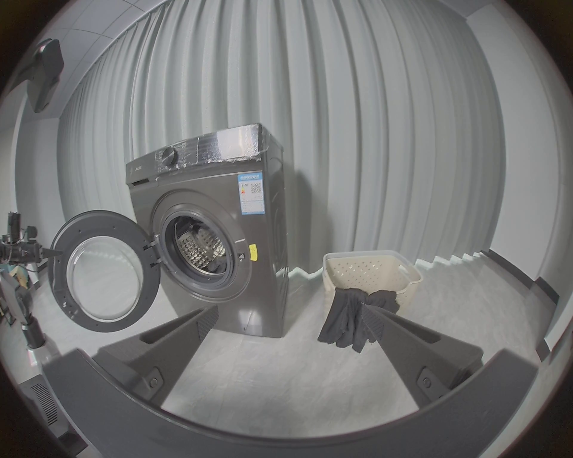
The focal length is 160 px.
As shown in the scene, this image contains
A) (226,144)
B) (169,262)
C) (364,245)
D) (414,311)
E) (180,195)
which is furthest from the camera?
(364,245)

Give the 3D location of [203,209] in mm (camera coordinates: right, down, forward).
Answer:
(-265, -61, 455)

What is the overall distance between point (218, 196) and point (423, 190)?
4.074ft

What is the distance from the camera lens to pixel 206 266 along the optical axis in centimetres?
74.1

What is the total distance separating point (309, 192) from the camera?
92.2cm

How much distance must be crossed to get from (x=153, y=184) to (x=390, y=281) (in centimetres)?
111.7

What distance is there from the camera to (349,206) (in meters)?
0.933

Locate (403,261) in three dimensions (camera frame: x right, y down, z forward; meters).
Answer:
(0.537, 0.152, 0.602)

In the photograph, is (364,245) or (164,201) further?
(364,245)

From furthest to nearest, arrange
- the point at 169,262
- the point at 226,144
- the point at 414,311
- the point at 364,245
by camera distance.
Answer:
the point at 364,245
the point at 414,311
the point at 169,262
the point at 226,144

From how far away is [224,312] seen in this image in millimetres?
600

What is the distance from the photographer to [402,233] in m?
0.978

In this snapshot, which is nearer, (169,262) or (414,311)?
(169,262)

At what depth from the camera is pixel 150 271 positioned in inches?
19.31

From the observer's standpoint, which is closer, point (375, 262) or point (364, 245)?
point (375, 262)

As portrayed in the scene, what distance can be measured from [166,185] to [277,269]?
1.574 feet

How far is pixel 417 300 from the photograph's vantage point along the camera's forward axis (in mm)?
739

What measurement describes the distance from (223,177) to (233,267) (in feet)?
0.983

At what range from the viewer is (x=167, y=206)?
46.8cm

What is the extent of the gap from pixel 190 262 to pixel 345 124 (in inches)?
43.87

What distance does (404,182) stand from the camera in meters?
0.837

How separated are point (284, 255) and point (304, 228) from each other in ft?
1.107

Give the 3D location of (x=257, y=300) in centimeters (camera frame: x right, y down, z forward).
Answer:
(-11.2, 27.2, 54.9)
